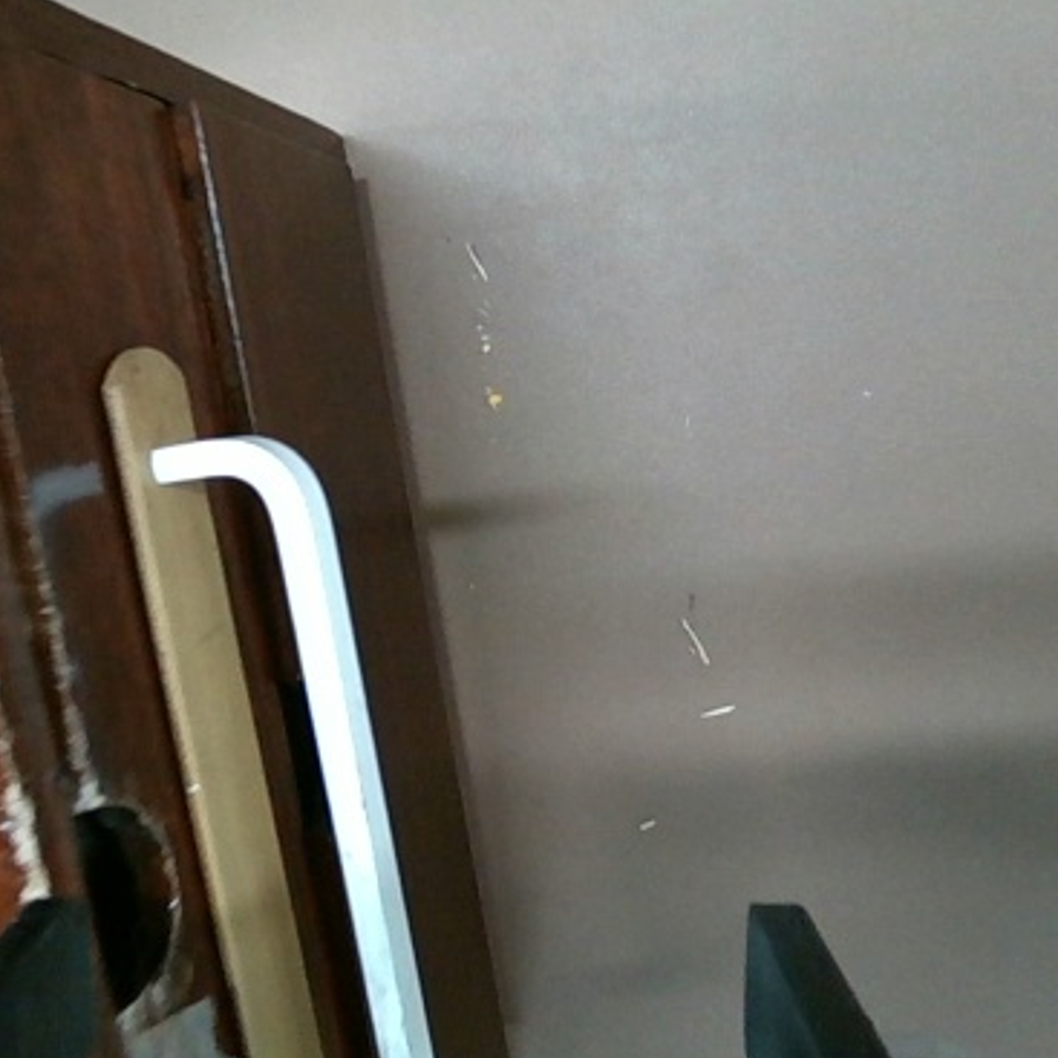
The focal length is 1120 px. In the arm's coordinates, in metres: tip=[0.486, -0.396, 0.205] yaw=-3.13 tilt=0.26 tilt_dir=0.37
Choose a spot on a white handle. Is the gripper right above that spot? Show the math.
White handle: at (396, 1007)
Spot straight below the gripper: (618, 583)
Gap right in the image ≈ -0.024 m
Gap up in the image ≈ -0.051 m
Image right, in the arm's axes = (cos(yaw), sin(yaw)) = (cos(-3.13), sin(-3.13)) = (-1.000, -0.012)
Image up, in the arm's axes = (-sin(yaw), cos(yaw)) = (0.012, -1.000)
Move = gap right * image right + gap up * image up = -0.024 * (-1.000, -0.012) + (-0.051) * (0.012, -1.000) = (0.023, 0.051) m
New position = tip + move = (0.486, -0.396) + (0.023, 0.051) = (0.509, -0.345) m
Distance to move = sqrt(0.023^2 + 0.051^2) = 0.056 m
Lined up (within 0.02 m)? 0.056 >= 0.02, so no
